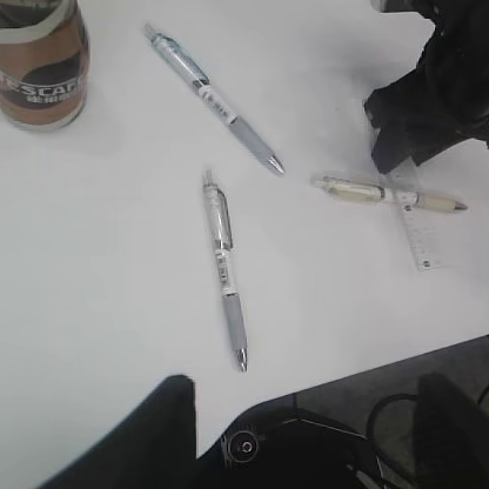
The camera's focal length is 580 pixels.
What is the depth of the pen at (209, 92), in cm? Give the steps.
True size ≈ 15.2 cm
Edge pixels: (146, 24), (284, 173)
Size in the image = √((284 - 146)² + (173 - 24)²) = 203 px
Distance from the camera = focal length · true size / size in the image = 580 · 15.2 / 203 = 43.4 cm
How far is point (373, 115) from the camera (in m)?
0.480
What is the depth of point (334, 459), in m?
0.961
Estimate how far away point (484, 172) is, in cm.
53.7
